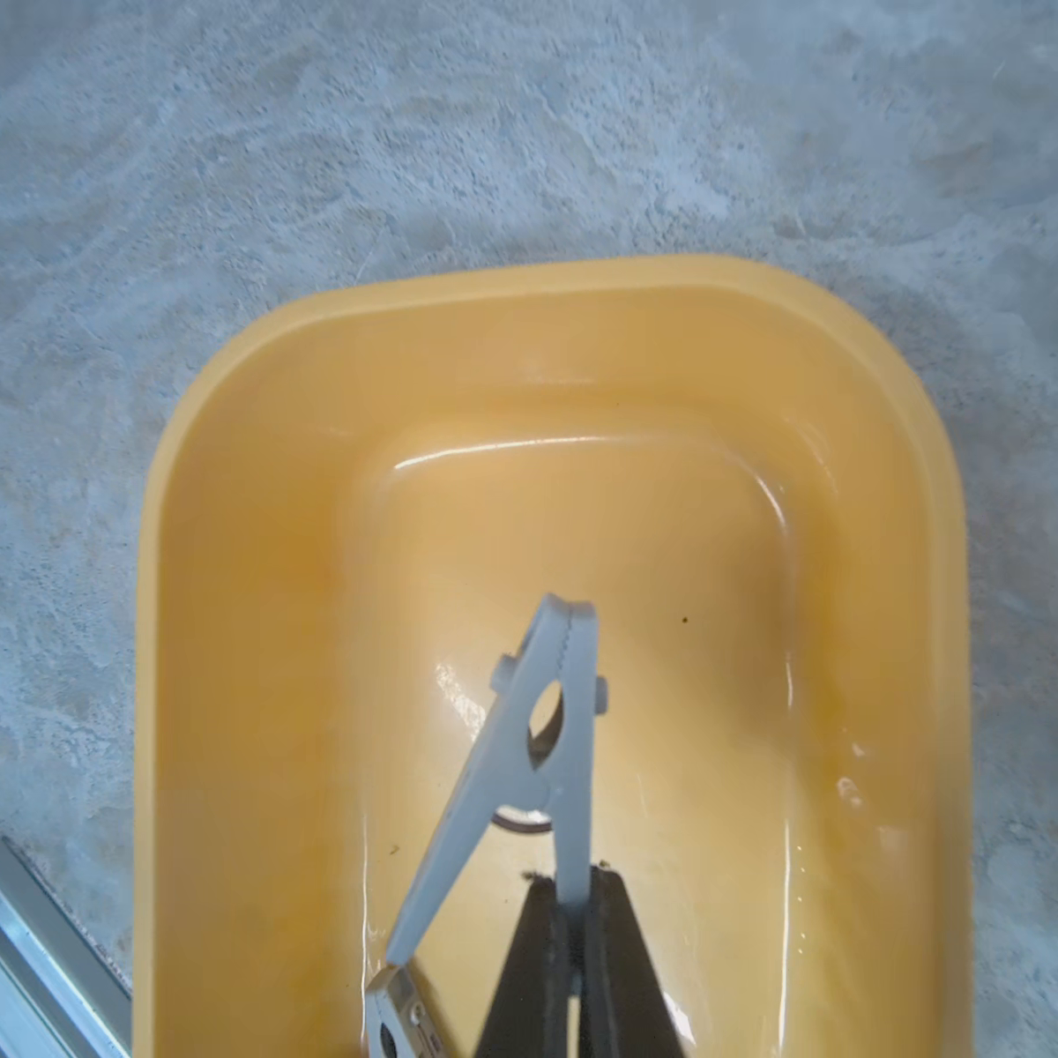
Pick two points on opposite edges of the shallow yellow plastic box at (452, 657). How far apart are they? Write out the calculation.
True size ≈ 16.4 cm
Edges: (137, 657), (966, 657)
Size in the image = 966 − 137 = 829 px
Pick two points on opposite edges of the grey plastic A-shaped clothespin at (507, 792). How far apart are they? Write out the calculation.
True size ≈ 2.2 cm
Edges: (460, 774), (591, 825)
Size in the image = √((591 − 460)² + (825 − 774)²) = 141 px
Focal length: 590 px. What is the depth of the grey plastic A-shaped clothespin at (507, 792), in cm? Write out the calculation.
Depth = focal length × true size ÷ size in the image = 590 × 2.2 ÷ 141 = 9.2 cm
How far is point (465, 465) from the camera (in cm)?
17.9
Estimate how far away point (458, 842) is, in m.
0.095
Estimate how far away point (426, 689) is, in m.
0.181
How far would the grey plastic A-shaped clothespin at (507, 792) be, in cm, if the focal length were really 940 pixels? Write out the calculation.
Depth = focal length × true size ÷ size in the image = 940 × 2.2 ÷ 141 = 14.7 cm
